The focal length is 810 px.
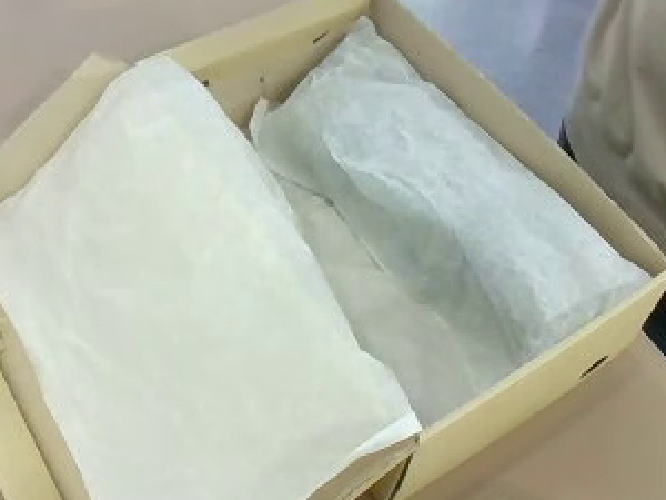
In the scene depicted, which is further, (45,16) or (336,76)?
(45,16)

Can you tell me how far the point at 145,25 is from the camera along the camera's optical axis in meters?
0.742

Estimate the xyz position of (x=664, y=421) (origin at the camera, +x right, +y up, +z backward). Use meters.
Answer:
(0.219, -0.107, -0.493)

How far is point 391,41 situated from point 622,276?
23.6 centimetres

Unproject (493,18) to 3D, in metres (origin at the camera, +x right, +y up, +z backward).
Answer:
(0.412, 0.579, -1.963)

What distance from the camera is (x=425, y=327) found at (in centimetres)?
52.9

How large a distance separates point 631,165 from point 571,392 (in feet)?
0.638

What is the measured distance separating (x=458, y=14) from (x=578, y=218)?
161.8 centimetres

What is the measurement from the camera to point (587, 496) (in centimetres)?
47.0

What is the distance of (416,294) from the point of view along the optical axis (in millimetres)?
539

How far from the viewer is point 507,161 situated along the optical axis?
0.511 m

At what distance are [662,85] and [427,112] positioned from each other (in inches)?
6.81

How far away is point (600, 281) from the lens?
442 mm

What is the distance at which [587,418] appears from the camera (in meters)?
0.498

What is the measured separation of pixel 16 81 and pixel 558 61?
146.0cm

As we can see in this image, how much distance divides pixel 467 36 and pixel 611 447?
158.8 centimetres

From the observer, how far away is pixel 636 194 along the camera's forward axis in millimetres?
612

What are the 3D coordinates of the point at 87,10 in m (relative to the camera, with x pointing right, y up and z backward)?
(-0.241, 0.245, -0.767)

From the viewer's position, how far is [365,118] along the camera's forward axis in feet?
1.779
